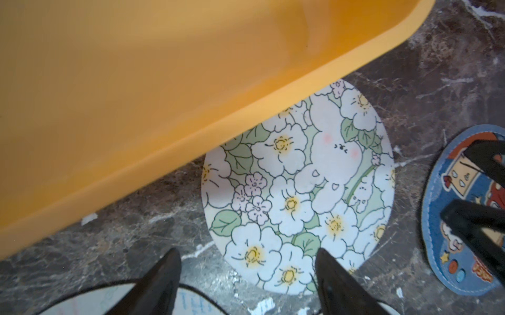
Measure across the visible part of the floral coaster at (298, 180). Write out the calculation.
Actual size: about 17.9 cm
Edges: (217, 247), (391, 150)
Size in pixels = sqrt((391 - 217)^2 + (247 - 150)^2) = 199 px
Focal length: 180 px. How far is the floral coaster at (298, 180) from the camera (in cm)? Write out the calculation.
Depth = focal length * actual size / size in pixels = 180 * 17.9 / 199 = 16.2 cm
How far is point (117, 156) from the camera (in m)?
0.12
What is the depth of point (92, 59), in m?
0.11
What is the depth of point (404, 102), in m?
0.17
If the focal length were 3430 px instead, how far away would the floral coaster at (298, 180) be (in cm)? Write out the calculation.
Depth = focal length * actual size / size in pixels = 3430 * 17.9 / 199 = 308.5 cm
